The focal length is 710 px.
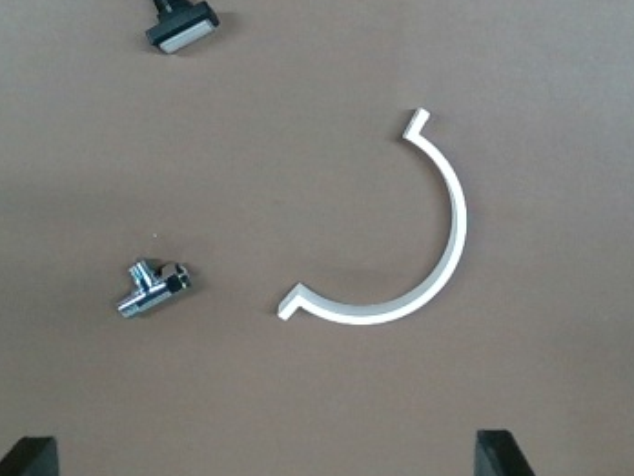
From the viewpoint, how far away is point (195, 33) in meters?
0.51

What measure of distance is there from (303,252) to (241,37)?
0.17 meters

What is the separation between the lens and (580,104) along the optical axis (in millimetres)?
538

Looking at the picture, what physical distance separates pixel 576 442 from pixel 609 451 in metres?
0.03

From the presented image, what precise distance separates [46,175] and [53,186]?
1.0 centimetres

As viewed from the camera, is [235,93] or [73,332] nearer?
[235,93]

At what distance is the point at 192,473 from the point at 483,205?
1.060 ft

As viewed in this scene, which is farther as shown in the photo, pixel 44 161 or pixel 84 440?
pixel 84 440

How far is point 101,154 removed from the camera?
54.5 centimetres

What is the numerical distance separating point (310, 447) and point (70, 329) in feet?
0.71

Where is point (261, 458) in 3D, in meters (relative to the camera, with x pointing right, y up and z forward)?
(-0.046, -0.180, 0.594)

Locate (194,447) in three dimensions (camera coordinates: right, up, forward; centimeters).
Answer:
(-10.1, -17.1, 59.2)

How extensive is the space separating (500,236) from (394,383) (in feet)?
0.48

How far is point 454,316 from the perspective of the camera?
1.872 feet

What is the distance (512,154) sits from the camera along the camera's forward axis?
1.791ft

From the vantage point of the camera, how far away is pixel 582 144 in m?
0.55

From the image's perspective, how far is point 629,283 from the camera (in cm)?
56.6

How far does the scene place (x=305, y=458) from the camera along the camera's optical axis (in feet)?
1.95

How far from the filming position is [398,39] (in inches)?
20.81

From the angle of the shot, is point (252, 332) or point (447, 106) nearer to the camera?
point (447, 106)

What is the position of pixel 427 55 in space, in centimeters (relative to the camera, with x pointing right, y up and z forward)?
(8.4, 13.9, 53.1)
